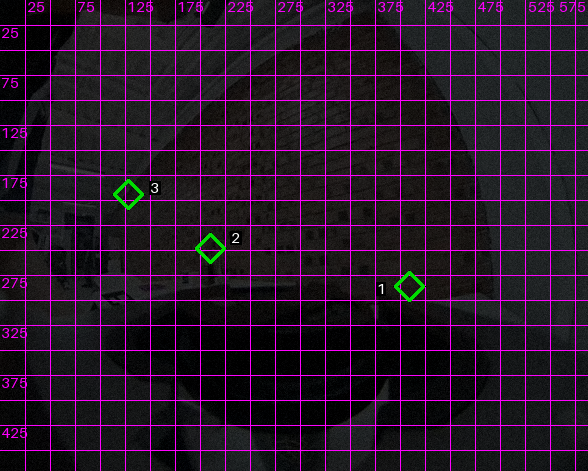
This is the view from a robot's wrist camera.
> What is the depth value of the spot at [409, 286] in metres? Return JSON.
{"result_m": 0.628}
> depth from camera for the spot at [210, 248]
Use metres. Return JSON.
{"result_m": 1.230}
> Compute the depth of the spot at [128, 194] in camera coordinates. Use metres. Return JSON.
{"result_m": 3.015}
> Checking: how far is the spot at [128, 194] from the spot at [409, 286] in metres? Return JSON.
{"result_m": 4.878}
